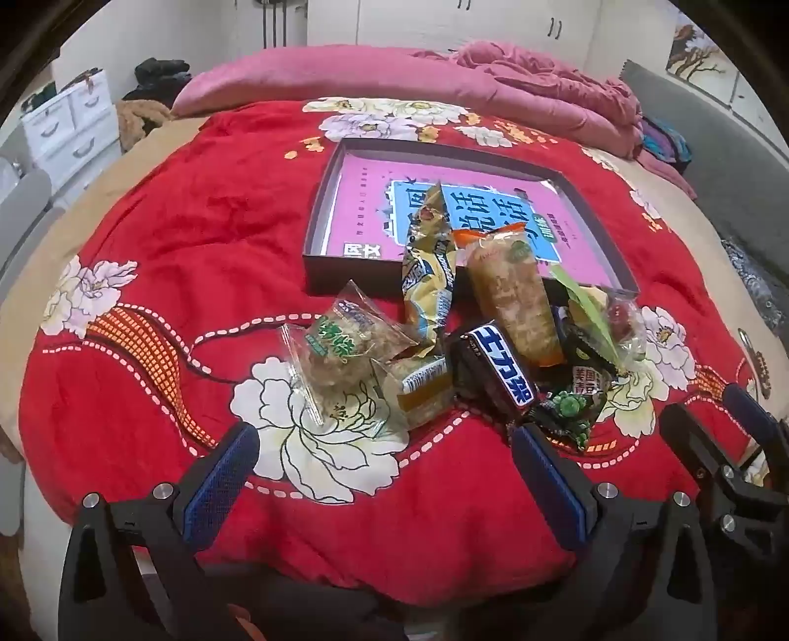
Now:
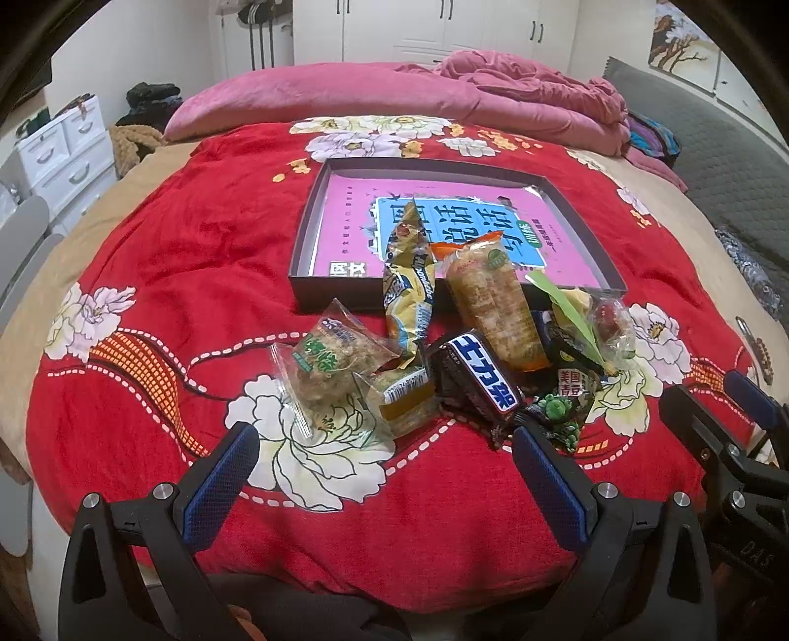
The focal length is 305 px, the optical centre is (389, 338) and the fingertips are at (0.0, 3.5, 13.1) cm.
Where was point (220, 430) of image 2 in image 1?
[225, 415]
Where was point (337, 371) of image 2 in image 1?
[353, 357]
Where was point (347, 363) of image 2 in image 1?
[364, 348]
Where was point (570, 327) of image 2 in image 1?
[587, 324]
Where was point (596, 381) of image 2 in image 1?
[609, 380]
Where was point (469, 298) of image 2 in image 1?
[491, 288]
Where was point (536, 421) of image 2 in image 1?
[549, 418]
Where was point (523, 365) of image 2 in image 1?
[540, 360]
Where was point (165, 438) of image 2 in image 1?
[165, 421]
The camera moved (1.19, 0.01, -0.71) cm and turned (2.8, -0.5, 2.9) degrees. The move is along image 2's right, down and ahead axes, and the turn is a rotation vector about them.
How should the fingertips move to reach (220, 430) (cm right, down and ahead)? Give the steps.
In image 1: (225, 415)
Lens distortion: too large to triangulate
Estimated depth ≈ 15.6 cm
Right of the camera ≈ -10.0 cm
Down from the camera ≈ 5.5 cm
From the fingertips = (right, down, depth) − fingertips = (-10.0, 5.5, 15.6) − (0.0, 3.5, 13.1) = (-10.0, 2.0, 2.5) cm
Between the fingers? no
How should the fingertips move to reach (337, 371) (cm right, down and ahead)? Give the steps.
In image 1: (353, 357)
Lens distortion: small
With the camera's turn undone = (353, 357) rotated by (-2.8, 0.5, -2.9) degrees = (357, 374)
Parallax in x = 357 − 337 = 20 px
Pixels from centre = 357 − 389 = -32 px
Depth = (focal length × move right − pixels from centre × move ahead) / parallax = (305 × 1.19 − (-32) × (-0.71)) / 20 = (362.95 − 22.72) / 20 = 340.23 / 20 = 17.0 cm
Right of the camera = (x − centre x) × depth / focal length = (337 − 389) × 17.0 / 305 = -2.9 cm
Down from the camera = (y − centre y) × depth / focal length = (371 − 338) × 17.0 / 305 = 1.8 cm
From the fingertips = (right, down, depth) − fingertips = (-2.9, 1.8, 17.0) − (0.0, 3.5, 13.1) = (-2.9, -1.7, 3.9) cm
Between the fingers? no
